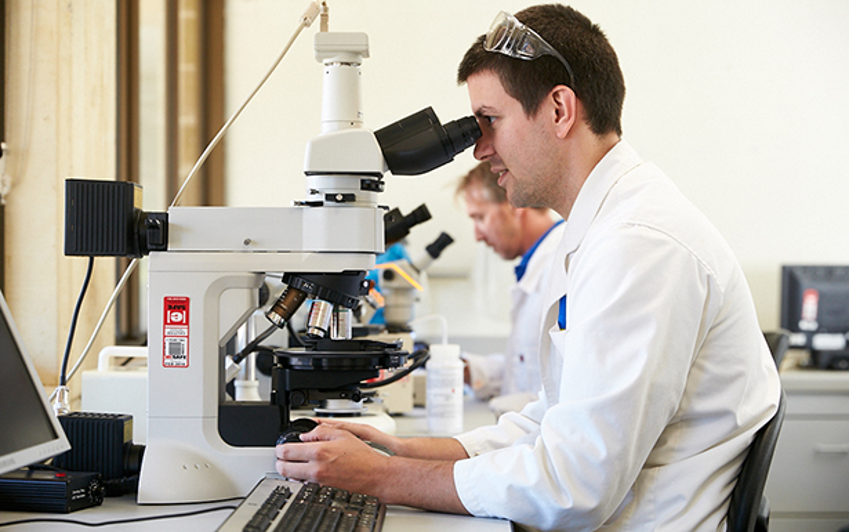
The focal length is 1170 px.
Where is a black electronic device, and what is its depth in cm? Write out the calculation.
Location: (111, 220)
Endpoints: (65, 206), (167, 238)
Span in the image = sqrt((167 - 65)**2 + (238 - 206)**2) = 107 px
Actual span ~ 13.0 cm
Distance = focal length * actual span / span in the image = 1170 * 13.0 / 107 = 142.1 cm
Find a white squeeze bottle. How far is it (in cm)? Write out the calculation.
Location: (445, 390)
Endpoints: (445, 344), (445, 434)
Span in the image = 434 - 344 = 90 px
Actual span ~ 15.4 cm
Distance = focal length * actual span / span in the image = 1170 * 15.4 / 90 = 200.2 cm
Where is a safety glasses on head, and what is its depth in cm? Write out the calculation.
Location: (519, 42)
Endpoints: (490, 26), (573, 75)
Span in the image = sqrt((573 - 490)**2 + (75 - 26)**2) = 96 px
Actual span ~ 12.2 cm
Distance = focal length * actual span / span in the image = 1170 * 12.2 / 96 = 148.7 cm
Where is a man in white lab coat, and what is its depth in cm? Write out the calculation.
Location: (526, 292)
Endpoints: (485, 162), (515, 408)
Span in the image = sqrt((515 - 485)**2 + (408 - 162)**2) = 248 px
Actual span ~ 56.2 cm
Distance = focal length * actual span / span in the image = 1170 * 56.2 / 248 = 265.1 cm
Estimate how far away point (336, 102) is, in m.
1.463
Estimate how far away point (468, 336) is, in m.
3.334
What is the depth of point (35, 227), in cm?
198.0
